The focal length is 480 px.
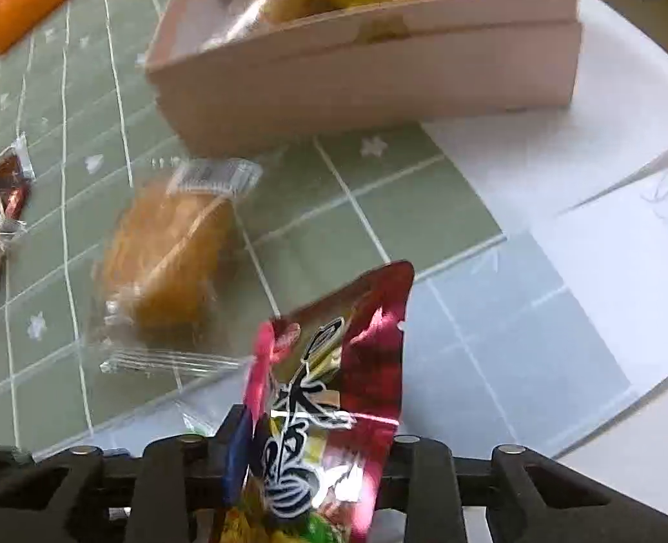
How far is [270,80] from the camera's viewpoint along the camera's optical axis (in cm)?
20.2

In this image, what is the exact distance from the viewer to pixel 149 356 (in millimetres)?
199

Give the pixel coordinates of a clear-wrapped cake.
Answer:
[167, 255]

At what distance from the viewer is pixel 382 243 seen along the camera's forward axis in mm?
199

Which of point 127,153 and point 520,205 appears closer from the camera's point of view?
point 520,205

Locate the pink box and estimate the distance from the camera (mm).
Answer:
(354, 73), 202 mm

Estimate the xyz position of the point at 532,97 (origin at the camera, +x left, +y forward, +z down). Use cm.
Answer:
(-9.8, 21.0, -8.6)

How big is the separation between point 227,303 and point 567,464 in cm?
15.1

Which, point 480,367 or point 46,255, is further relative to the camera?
point 46,255

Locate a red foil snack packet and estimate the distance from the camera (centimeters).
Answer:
(327, 383), 10.8 centimeters

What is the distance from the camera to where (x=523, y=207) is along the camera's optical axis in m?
0.194

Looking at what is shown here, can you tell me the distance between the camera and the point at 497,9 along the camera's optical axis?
172 mm

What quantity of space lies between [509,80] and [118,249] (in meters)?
0.194

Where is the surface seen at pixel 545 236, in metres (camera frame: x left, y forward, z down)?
(-0.088, 0.185, -0.015)

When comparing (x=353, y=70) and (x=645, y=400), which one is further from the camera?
(x=353, y=70)

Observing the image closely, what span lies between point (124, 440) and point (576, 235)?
211mm

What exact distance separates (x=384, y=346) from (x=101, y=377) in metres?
0.155

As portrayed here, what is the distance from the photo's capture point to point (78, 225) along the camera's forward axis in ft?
0.815

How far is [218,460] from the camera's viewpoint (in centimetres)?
9.1

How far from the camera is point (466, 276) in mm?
185
